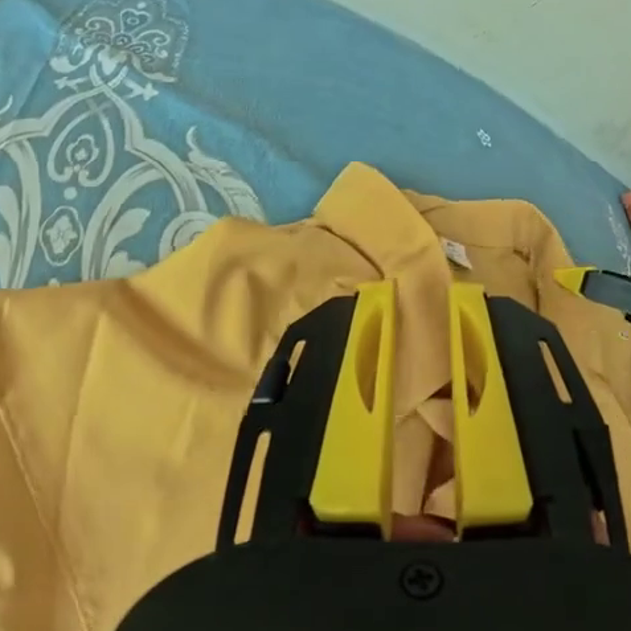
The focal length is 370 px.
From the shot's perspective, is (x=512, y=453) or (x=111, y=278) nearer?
(x=512, y=453)

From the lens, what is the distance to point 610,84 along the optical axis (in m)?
0.41

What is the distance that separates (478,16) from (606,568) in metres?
0.56

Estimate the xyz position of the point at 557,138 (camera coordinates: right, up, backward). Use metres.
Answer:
(0.403, 0.314, -0.507)

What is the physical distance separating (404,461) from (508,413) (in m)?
0.16

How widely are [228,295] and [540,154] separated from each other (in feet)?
1.64

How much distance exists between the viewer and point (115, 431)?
16.0cm

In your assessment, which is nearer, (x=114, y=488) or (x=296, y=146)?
(x=114, y=488)

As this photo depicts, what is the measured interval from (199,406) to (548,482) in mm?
157

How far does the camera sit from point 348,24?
35.0 cm

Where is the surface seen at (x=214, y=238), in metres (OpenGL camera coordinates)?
(-0.050, 0.037, -0.182)

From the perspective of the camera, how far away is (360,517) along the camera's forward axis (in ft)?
0.21

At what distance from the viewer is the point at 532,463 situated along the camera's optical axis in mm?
61

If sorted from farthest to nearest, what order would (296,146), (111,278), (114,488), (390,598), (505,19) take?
(505,19) → (296,146) → (111,278) → (114,488) → (390,598)

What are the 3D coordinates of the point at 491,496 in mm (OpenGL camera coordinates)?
(31, -34, -59)

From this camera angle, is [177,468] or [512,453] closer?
[512,453]

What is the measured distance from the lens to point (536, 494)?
5.6 cm

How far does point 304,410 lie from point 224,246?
122 millimetres

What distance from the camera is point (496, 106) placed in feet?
1.41

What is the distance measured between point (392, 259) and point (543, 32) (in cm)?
45.4

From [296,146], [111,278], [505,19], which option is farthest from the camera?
[505,19]

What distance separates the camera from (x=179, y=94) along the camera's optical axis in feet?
0.80

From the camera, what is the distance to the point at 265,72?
28.0 centimetres
